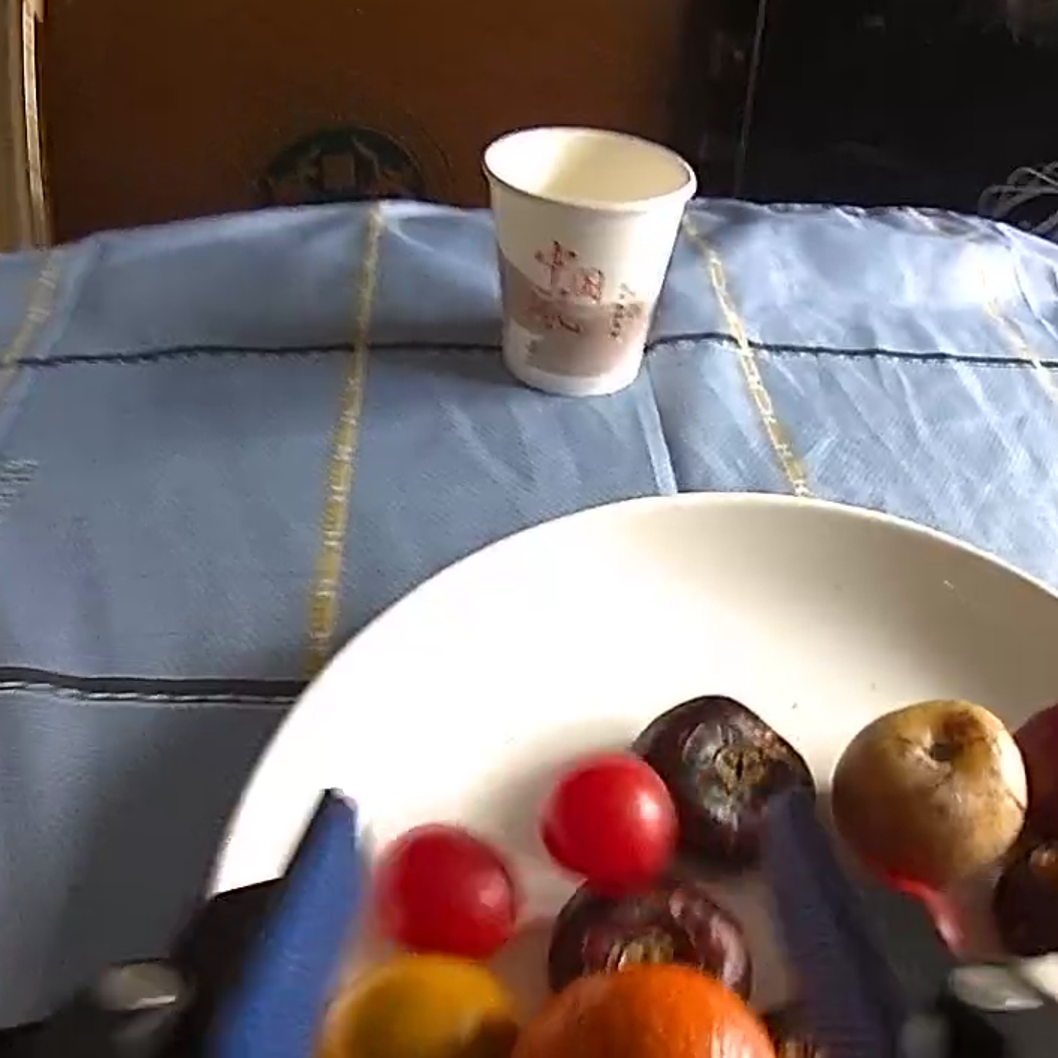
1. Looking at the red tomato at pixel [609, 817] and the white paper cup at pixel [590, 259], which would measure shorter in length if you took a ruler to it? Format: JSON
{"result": "red tomato"}
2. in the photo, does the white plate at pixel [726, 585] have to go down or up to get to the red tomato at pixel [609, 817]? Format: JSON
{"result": "down"}
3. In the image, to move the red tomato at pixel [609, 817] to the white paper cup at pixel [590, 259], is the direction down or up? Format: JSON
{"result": "up"}
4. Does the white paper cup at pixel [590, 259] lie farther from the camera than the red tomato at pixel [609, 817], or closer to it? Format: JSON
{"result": "farther"}
